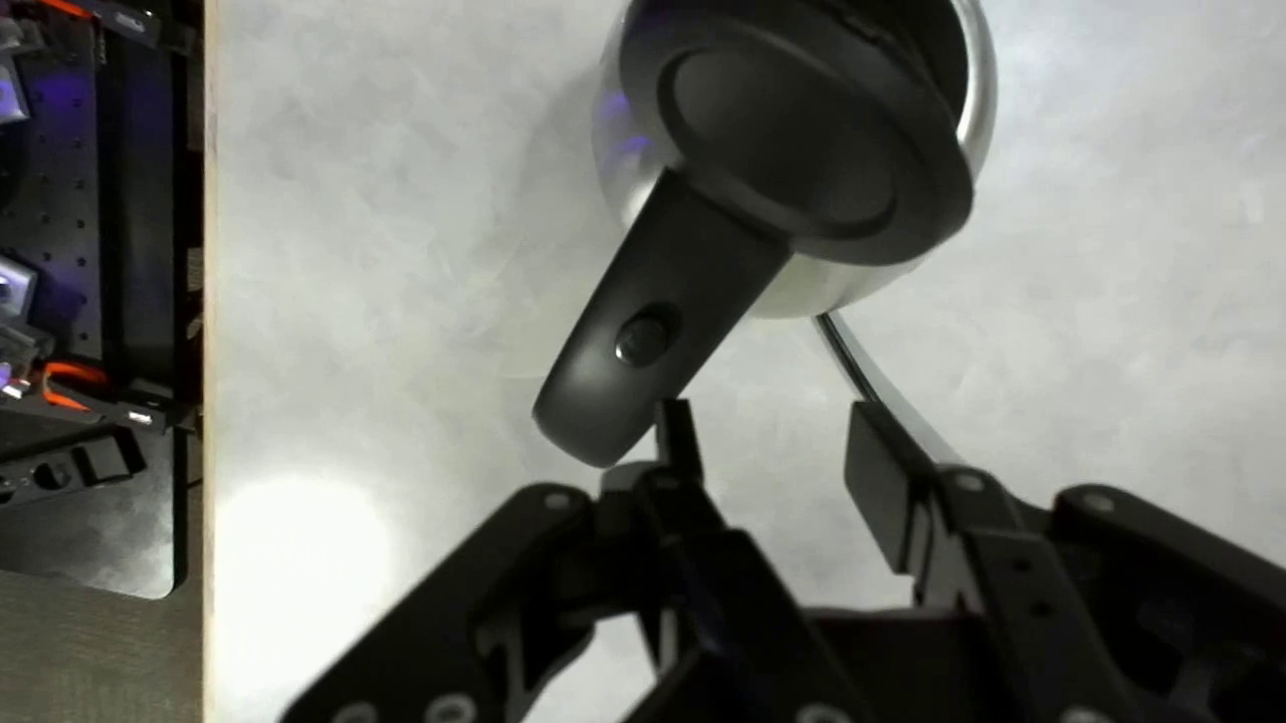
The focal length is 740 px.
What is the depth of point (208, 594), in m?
0.509
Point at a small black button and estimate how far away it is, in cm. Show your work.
Location: (645, 334)
Opposite edges: (621, 361), (662, 320)
Apparent size = sqrt((662 - 621)^2 + (361 - 320)^2) = 58 px
True size ≈ 1.7 cm
Distance from the camera = focal length * true size / apparent size = 740 * 1.7 / 58 = 21.7 cm
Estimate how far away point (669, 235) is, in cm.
20.1
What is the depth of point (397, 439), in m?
0.468
